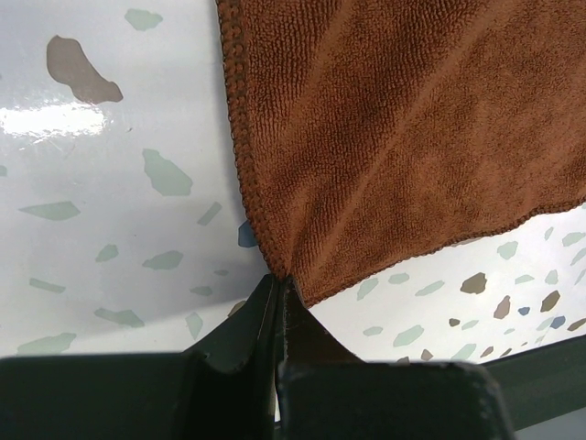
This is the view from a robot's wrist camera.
Prompt: is the surface at (16, 335) nearer to camera compared to the surface at (324, 338)
True or false?
Response: false

Prompt: distance camera the surface at (138, 318)
Response: 14.1cm

Prompt: distance from camera to the surface at (352, 252)?
Response: 15.0cm

Prompt: What depth does the camera see the surface at (253, 158) at?
Response: 11.8cm

Prompt: What distance separates the surface at (212, 17) from the camera?
Response: 9.6cm

Prompt: For this image, determine the depth of the surface at (501, 311).
Response: 21.9cm

Prompt: I'm wondering how far the surface at (212, 17) is from the surface at (138, 318).
Response: 11.1cm

